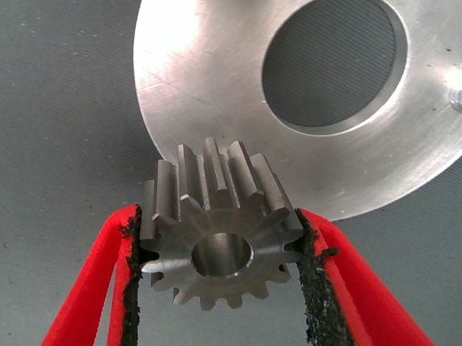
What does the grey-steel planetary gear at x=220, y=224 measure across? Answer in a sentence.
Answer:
That'd be about 38mm.
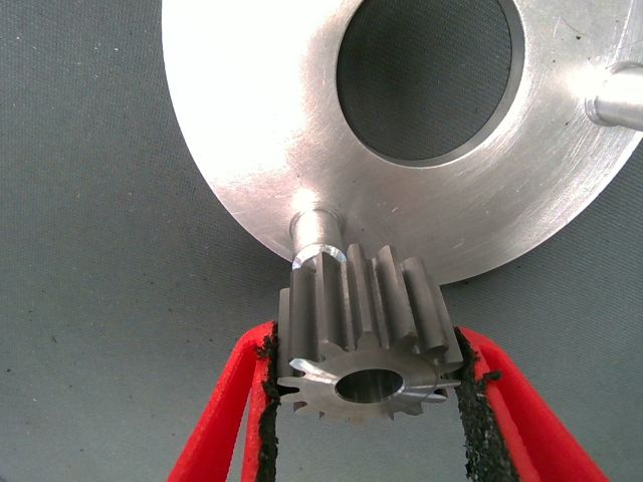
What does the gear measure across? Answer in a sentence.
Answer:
That'd be about 38mm.
